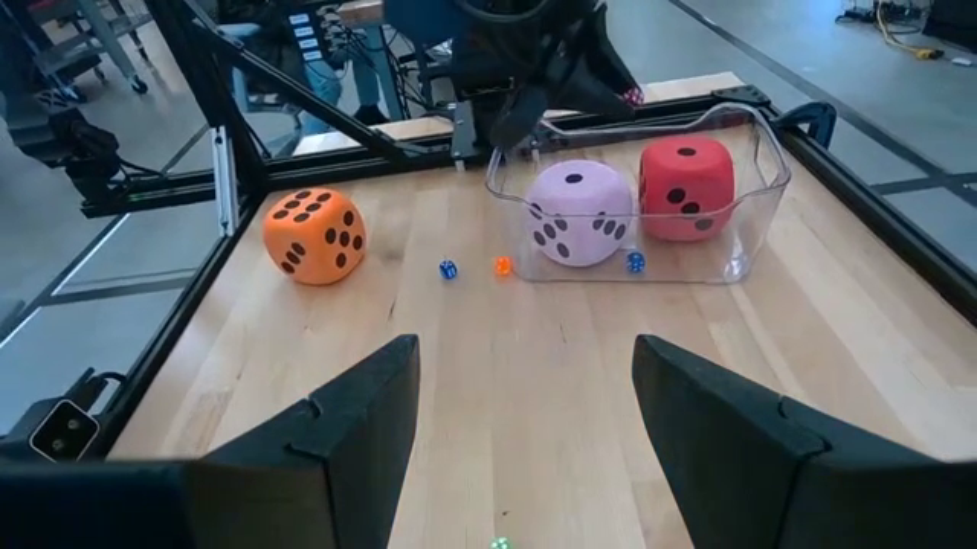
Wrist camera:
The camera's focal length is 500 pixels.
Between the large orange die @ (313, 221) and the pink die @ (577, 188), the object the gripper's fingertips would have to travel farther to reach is the large orange die.
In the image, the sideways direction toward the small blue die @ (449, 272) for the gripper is left.
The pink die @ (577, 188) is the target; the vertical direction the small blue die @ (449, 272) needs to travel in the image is up.
